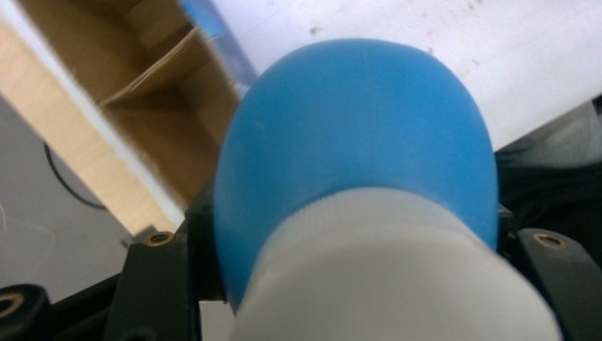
distance between the surface at (318, 191) and the surface at (168, 44)	367 millimeters
3D dist the surface at (83, 202) to the surface at (526, 27)	1349 millimeters
depth of the surface at (137, 266)	76 millimeters
camera range to the surface at (61, 250)	1197 millimeters
